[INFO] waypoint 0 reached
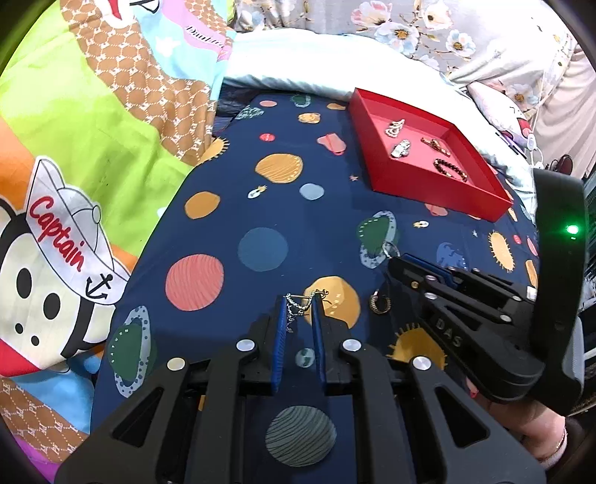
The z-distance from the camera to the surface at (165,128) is twenty-five centimetres.
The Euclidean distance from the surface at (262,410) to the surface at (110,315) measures seventeen centimetres.
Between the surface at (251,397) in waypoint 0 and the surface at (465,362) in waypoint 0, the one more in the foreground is the surface at (465,362) in waypoint 0.
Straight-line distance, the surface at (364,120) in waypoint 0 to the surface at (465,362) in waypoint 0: thirty-one centimetres.
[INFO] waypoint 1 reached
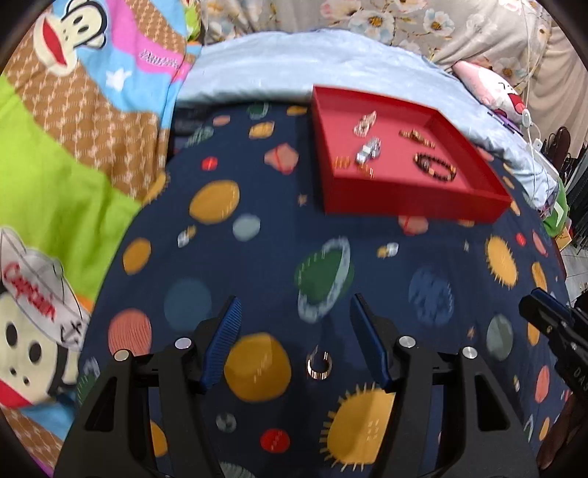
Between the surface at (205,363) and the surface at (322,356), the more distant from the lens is the surface at (322,356).
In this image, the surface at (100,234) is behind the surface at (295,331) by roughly five centimetres.
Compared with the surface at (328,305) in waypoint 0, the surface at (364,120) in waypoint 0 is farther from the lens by eleven centimetres.
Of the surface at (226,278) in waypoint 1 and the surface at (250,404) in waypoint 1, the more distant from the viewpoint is the surface at (226,278) in waypoint 1.
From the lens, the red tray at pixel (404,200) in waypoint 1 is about nineteen centimetres away.
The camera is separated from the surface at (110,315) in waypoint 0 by sixteen centimetres.
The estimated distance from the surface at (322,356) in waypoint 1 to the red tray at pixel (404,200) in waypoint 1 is fifteen centimetres.
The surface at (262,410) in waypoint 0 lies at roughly twelve centimetres from the camera.
